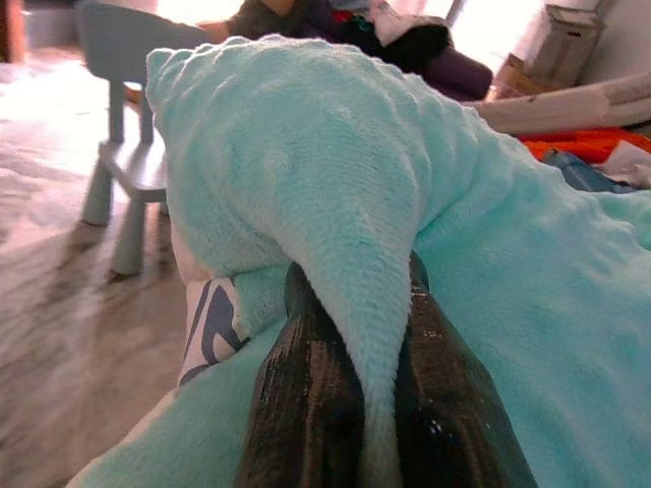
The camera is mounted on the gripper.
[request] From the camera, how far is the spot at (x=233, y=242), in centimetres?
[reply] Approx. 11.4 centimetres
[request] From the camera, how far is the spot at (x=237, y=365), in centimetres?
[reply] Approx. 9.4 centimetres
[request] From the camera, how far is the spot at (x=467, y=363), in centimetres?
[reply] Approx. 6.1 centimetres
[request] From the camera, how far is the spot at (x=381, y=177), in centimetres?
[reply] Approx. 8.4 centimetres
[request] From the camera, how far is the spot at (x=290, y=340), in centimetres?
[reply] Approx. 6.4 centimetres
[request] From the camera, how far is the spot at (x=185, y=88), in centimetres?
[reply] Approx. 15.1 centimetres
